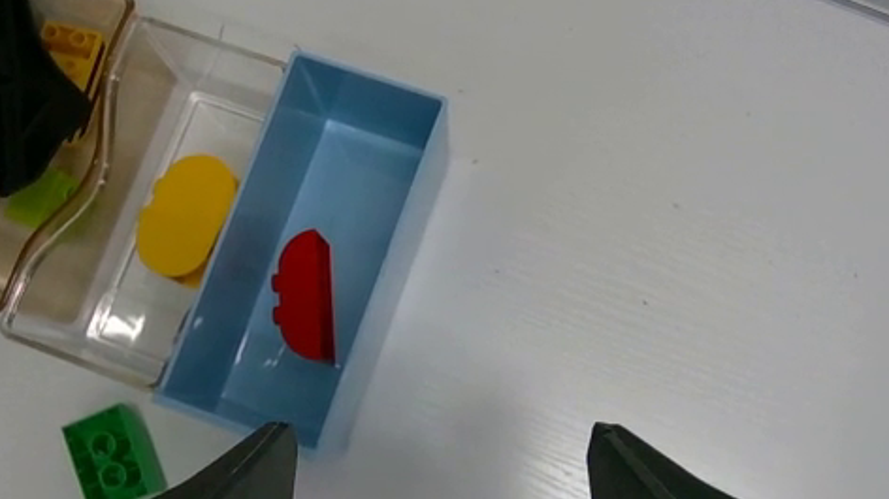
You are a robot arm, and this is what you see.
Input: Determine whether the green brick near (112, 452) must be displaced right or left in the image frame to align with the gripper. Format: JSON
Output: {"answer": "right"}
Input: Which way, left or right, should the blue bin near (347, 166) be dragged across the image to reach the green brick near (112, 452)? Format: JSON
Output: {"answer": "left"}
Input: Can you tell me whether moving the gripper 50 mm forward would bring its fingertips beyond the green brick near (112, 452)? Format: JSON
Output: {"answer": false}
Input: Which way does the blue bin near (347, 166) have to go in the picture to reach the green brick near (112, 452)? Up or down? Format: JSON
Output: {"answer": "down"}
